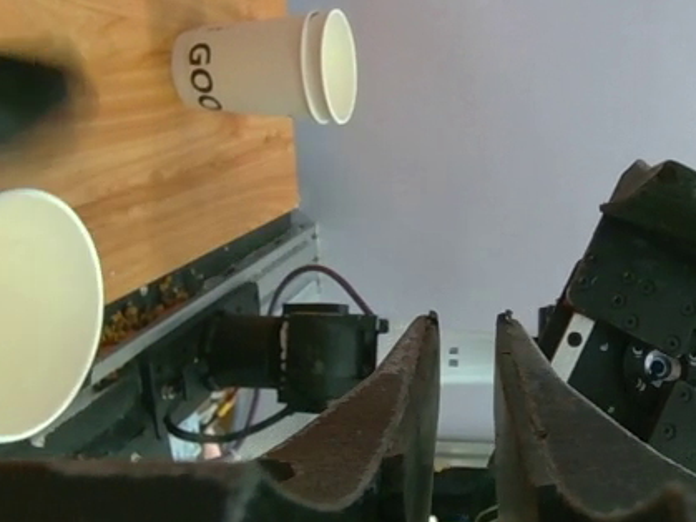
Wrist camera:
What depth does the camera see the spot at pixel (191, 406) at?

61.0 cm

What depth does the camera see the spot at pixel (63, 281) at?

31.1 cm

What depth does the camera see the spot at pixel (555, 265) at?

85.9 cm

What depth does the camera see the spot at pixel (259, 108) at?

58.1 cm

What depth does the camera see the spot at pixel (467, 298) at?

90.1 cm

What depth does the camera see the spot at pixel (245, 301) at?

70.0 cm

